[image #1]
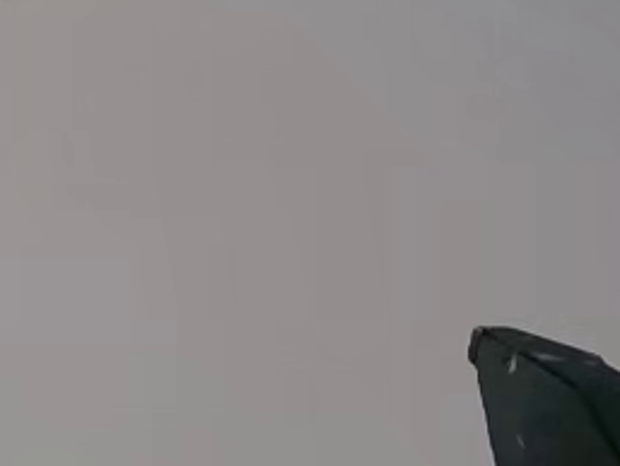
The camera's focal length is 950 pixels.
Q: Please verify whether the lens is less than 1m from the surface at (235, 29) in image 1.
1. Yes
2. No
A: 1.
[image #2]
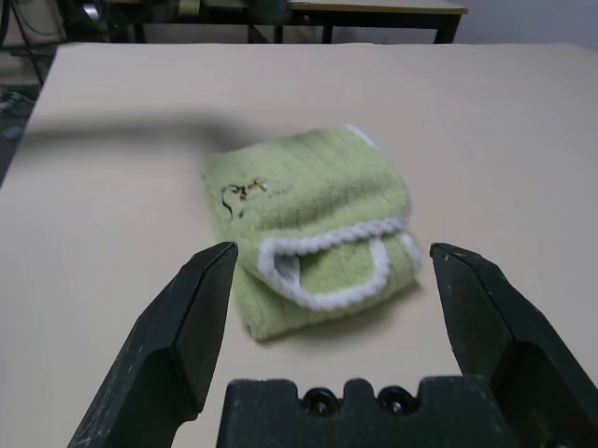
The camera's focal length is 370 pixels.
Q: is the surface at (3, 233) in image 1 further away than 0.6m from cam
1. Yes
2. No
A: 2.
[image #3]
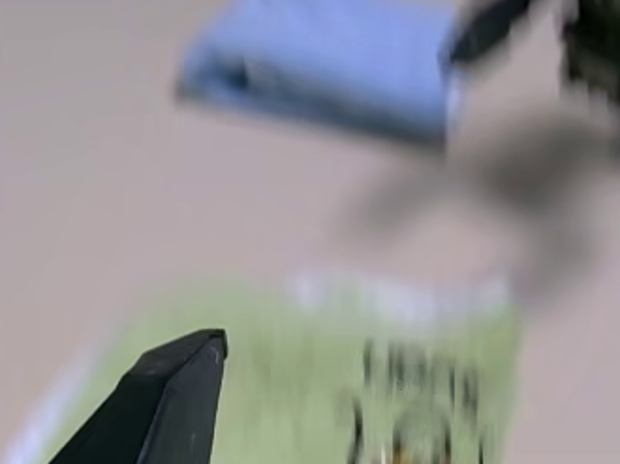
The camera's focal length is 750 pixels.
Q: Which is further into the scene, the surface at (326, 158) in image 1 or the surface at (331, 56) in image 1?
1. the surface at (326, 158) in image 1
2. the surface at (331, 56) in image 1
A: 2.
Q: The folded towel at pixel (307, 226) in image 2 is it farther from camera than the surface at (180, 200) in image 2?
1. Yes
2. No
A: 2.
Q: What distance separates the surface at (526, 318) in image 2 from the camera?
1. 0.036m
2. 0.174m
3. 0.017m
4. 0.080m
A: 4.
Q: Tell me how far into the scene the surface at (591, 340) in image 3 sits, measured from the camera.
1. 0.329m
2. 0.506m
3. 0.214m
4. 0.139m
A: 1.
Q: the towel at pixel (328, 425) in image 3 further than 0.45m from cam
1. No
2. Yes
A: 1.
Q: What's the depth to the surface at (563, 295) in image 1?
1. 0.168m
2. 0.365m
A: 2.
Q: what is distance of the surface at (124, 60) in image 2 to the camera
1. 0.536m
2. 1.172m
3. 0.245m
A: 1.
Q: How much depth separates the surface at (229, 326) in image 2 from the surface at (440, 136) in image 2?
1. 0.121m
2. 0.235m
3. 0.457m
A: 2.
